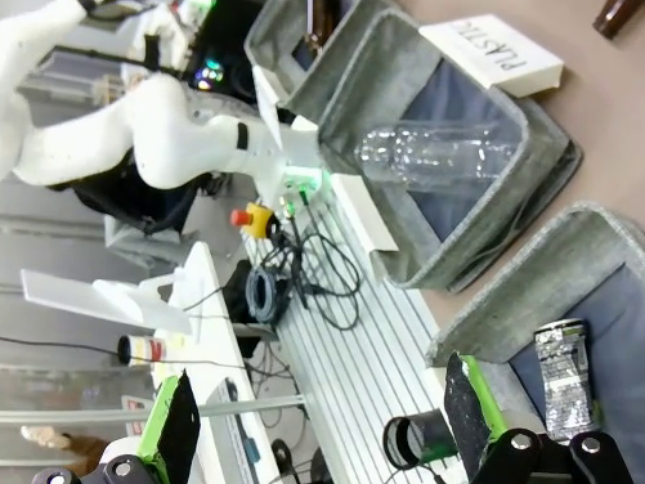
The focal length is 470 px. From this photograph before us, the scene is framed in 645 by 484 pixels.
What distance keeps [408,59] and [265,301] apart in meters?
0.680

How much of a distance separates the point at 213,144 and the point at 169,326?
0.416m

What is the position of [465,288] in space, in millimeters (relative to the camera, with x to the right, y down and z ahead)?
(164, 53, 523)

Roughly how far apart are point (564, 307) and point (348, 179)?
0.309m

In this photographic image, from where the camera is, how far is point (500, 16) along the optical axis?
1.652ft

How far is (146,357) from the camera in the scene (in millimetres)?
1258

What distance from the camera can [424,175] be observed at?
568 millimetres

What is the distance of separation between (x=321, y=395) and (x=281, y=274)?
0.296 meters

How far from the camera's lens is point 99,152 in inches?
31.06

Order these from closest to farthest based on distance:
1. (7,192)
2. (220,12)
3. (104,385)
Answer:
(220,12), (104,385), (7,192)

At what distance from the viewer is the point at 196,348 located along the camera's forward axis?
119.8 cm

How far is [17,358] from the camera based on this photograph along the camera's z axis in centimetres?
255.4

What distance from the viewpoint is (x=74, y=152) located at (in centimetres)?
76.3

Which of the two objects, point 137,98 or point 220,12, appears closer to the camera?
point 137,98

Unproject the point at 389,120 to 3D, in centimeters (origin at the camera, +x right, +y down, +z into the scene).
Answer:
(9.1, -16.6, 62.4)

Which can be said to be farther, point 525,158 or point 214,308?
point 214,308

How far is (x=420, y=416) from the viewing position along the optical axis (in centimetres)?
65.5
